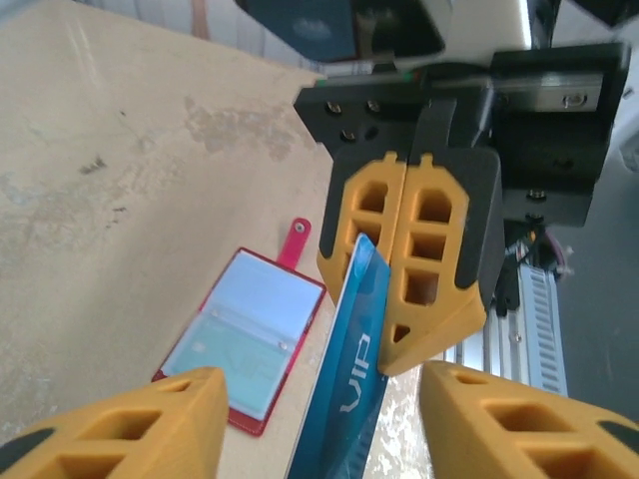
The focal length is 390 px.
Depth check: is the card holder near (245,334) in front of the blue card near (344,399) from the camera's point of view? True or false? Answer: false
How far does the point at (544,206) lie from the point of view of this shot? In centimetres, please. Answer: Maybe 14.3 cm.
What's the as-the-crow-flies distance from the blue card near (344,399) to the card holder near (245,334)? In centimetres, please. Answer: Roughly 28.1 cm.
